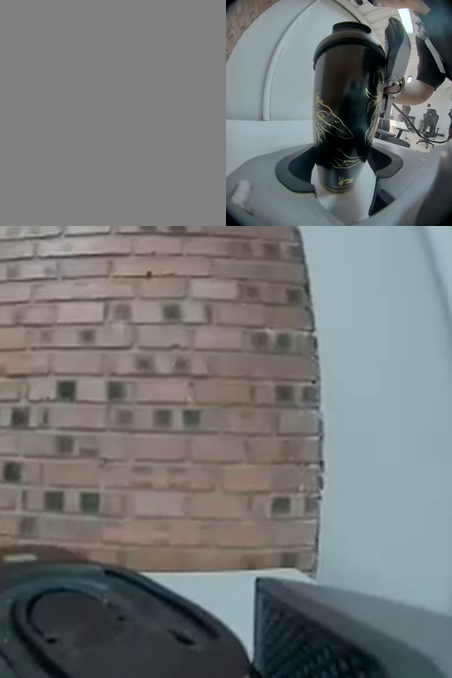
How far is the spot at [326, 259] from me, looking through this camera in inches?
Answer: 27.4 inches.
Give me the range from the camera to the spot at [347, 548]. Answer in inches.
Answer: 26.7 inches.
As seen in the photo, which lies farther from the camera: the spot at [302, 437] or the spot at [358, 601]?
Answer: The spot at [302, 437].
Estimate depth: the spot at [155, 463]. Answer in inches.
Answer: 26.3 inches.
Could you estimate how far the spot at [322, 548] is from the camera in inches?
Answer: 30.0 inches.
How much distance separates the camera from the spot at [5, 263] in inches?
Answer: 22.2 inches.
